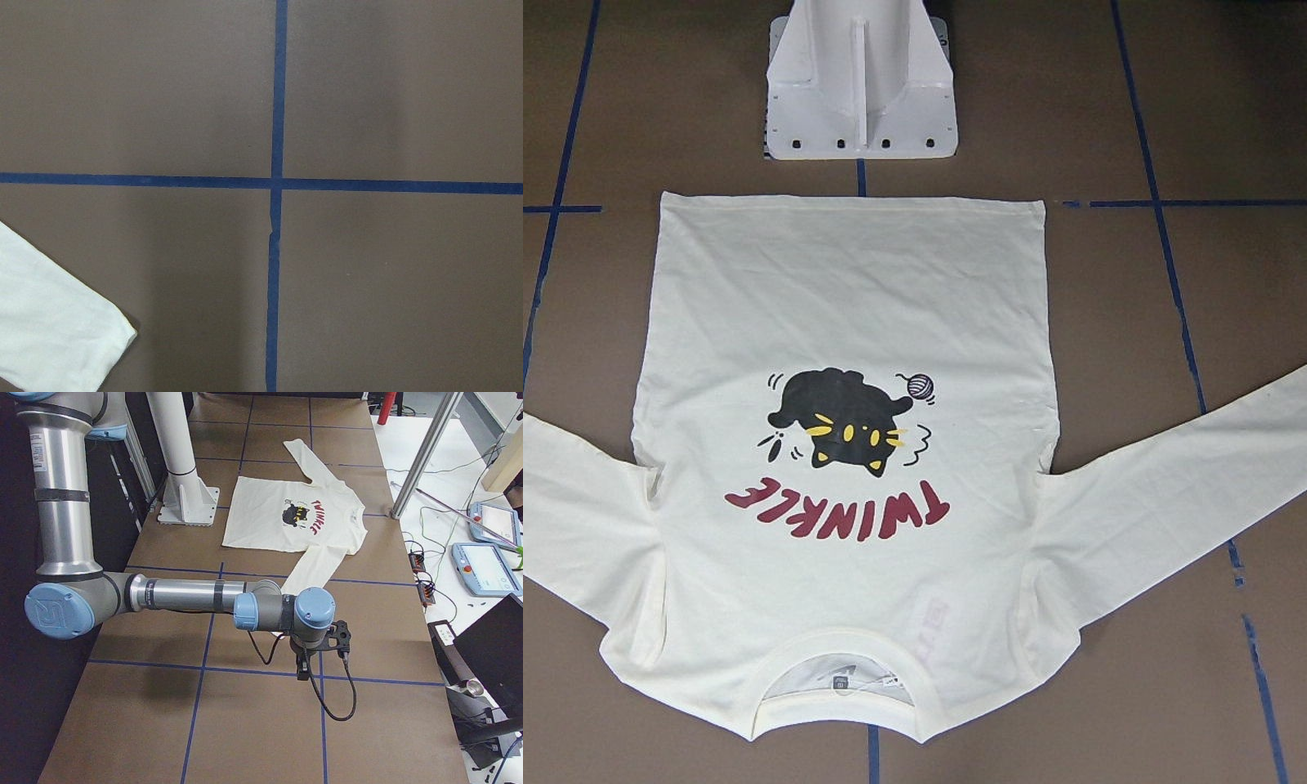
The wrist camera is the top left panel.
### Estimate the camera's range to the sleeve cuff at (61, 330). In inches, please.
14.0 in

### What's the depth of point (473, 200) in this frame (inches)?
13.0 in

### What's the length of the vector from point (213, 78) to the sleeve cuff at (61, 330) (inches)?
10.8 in

